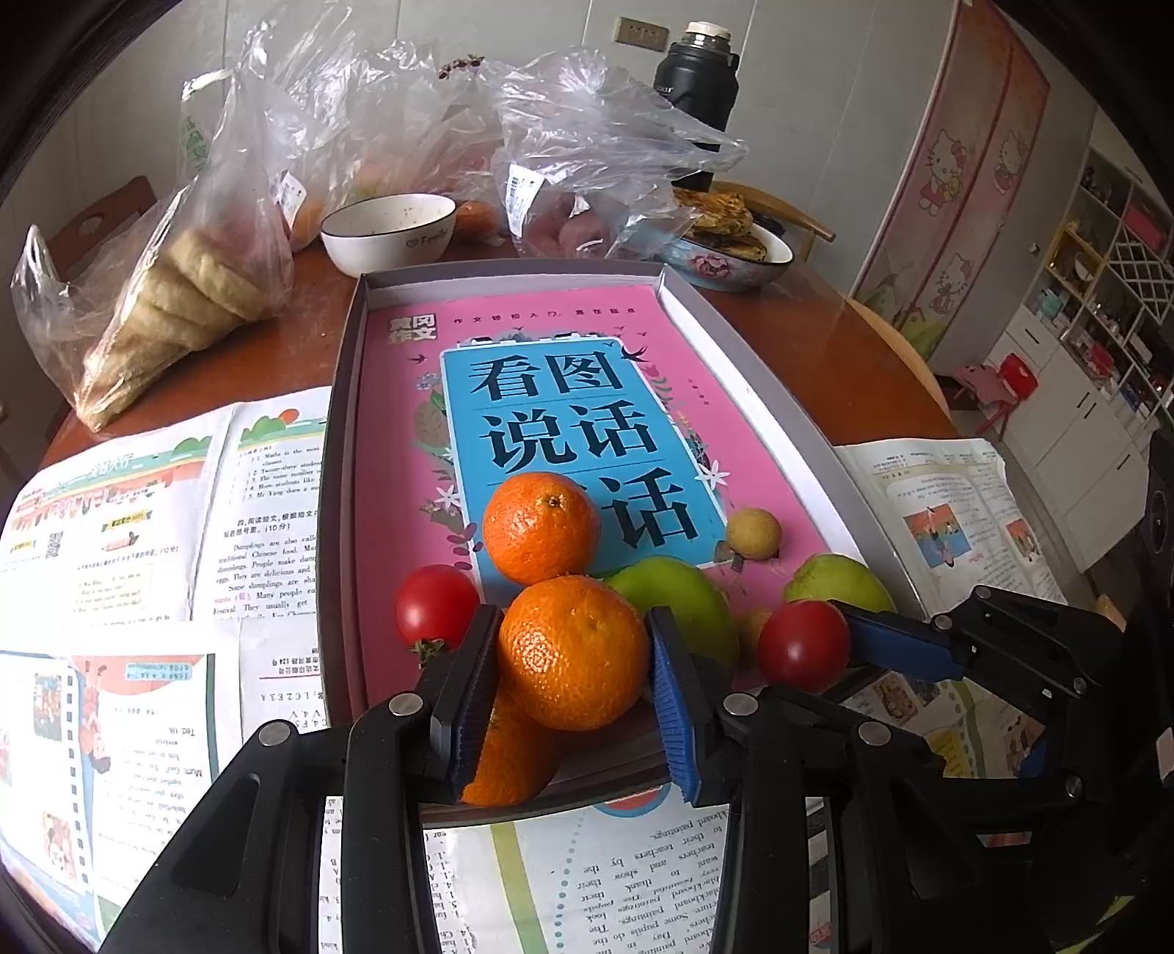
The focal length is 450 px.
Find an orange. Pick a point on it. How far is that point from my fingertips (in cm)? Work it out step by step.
Where the fingertips would meet: at (577, 619), depth ~ 13.1 cm
Orange: at (572, 643), depth ~ 9.8 cm
Ahead = object depth - fingertip depth = 9.8 - 13.1 = -3.3 cm
Right of the fingertips ~ -0.1 cm
Down from the fingertips ~ -0.3 cm
Distance = sqrt(ahead**2 + right**2 + down**2) = sqrt((-3.3)**2 + (-0.1)**2 + (-0.3)**2) = 3.3 cm
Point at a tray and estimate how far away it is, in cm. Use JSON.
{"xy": [458, 352], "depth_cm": 25.4}
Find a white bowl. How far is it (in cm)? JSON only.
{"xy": [397, 236], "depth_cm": 26.6}
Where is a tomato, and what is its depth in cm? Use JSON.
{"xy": [805, 643], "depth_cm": 11.2}
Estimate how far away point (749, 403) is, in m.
0.255
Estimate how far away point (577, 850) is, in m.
0.121
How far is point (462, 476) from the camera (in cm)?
19.8
